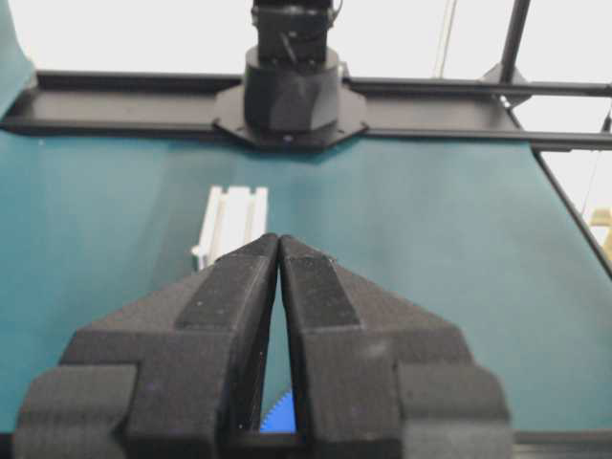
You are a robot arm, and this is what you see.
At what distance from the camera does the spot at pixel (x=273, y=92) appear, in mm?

Close to 666 mm.

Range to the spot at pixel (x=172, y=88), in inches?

About 32.5 in.

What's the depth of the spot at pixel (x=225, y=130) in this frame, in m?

0.699 m or so.

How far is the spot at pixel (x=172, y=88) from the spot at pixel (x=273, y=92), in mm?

I get 217 mm.

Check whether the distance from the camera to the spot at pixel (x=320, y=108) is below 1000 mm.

Yes

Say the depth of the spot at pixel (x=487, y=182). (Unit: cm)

I'd estimate 64.8 cm.

